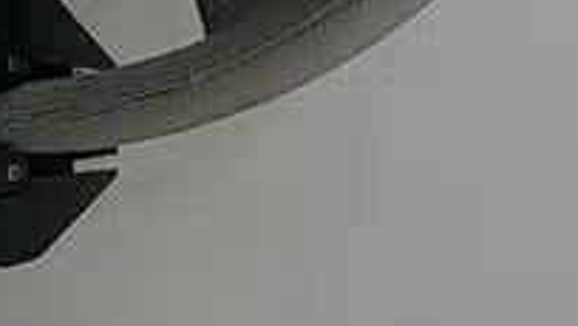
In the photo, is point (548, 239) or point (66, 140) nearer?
point (66, 140)

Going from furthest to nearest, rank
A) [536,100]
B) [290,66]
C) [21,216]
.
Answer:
[536,100], [21,216], [290,66]

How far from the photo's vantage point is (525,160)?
265mm

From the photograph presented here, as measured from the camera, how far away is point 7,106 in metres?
0.115

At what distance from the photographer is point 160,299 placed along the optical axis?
287 millimetres

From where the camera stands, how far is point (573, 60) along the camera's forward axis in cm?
26.0

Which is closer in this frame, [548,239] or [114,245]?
[548,239]

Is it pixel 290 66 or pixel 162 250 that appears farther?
pixel 162 250

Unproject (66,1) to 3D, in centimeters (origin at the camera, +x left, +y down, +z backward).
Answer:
(10.0, -7.4, -28.7)

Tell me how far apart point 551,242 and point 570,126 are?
2.09 inches

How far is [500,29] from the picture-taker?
0.263 m

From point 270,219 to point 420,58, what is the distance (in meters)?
0.099

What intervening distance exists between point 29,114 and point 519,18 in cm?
21.8

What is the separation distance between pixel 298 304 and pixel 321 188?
0.174ft

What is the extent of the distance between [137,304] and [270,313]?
0.060 meters

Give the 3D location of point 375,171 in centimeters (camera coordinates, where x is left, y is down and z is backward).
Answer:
(-3.9, 0.4, -27.3)

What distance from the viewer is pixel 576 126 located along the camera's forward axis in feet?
0.857

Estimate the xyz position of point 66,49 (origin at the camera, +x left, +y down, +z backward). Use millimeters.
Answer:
(48, -25, -140)

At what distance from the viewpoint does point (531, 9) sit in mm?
261

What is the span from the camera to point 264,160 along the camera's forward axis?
0.912ft

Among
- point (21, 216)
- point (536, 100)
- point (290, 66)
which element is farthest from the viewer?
point (536, 100)

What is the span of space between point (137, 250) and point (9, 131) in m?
0.177

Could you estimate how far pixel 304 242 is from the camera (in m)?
0.278
